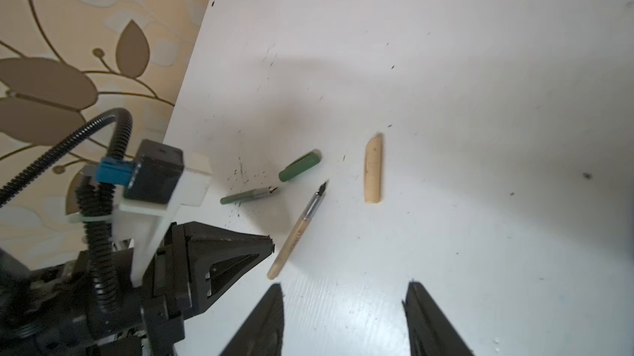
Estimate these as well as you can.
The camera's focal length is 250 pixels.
Q: What is the separation between the fingertips and the green cap (cm)? Just the number.
A: 20
Q: Looking at the gripper, is the tan pen at <312, 206> off to its left or its right?
A: left
Q: For the green pen at <262, 192>, what's the left/right correction for the gripper (cm)? Just the number. Use signs: + is left.
A: 10
Q: Along the direction of approach, how far does the tan pen at <312, 206> lie ahead of the tips (cm)? Just the number.
A: 16
